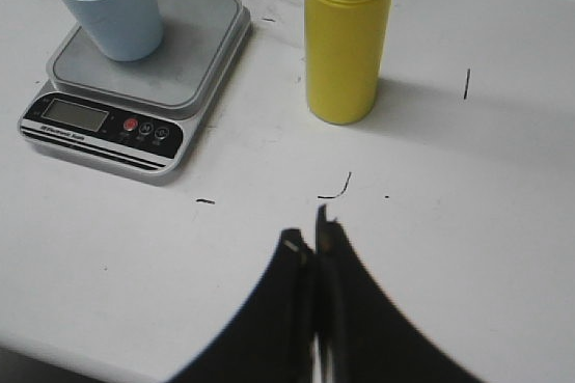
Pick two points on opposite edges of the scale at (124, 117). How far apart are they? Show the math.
Actual span ≈ 15.0 cm
Edge pixels: (66, 38), (208, 109)
Span in pixels = sqrt((208 - 66)^2 + (109 - 38)^2) = 159 px
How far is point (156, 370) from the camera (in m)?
0.347
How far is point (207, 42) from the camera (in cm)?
46.4
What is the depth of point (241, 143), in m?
0.446
